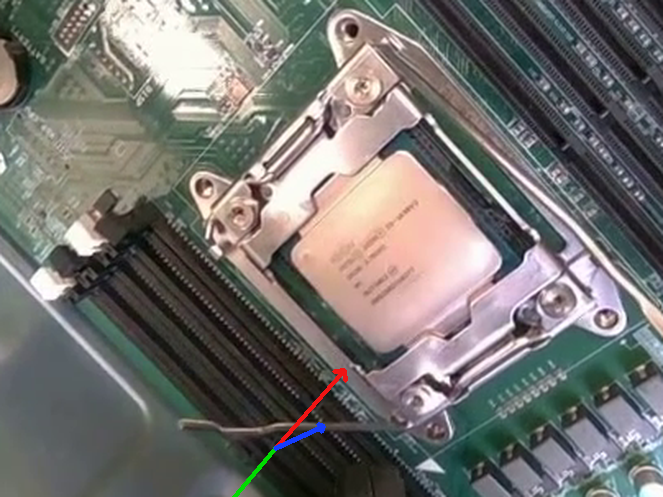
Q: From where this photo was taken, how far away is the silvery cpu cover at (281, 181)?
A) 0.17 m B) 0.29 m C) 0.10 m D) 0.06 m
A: A
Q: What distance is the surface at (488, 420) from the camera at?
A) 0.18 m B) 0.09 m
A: A
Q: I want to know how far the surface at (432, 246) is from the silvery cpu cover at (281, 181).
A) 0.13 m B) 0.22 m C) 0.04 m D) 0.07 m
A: C
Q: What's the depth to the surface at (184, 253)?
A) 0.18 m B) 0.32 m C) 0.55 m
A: A
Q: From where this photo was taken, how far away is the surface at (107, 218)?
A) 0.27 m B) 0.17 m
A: B
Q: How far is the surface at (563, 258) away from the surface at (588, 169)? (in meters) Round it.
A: 0.02 m.
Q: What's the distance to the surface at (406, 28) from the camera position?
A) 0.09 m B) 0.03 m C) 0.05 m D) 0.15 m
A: D
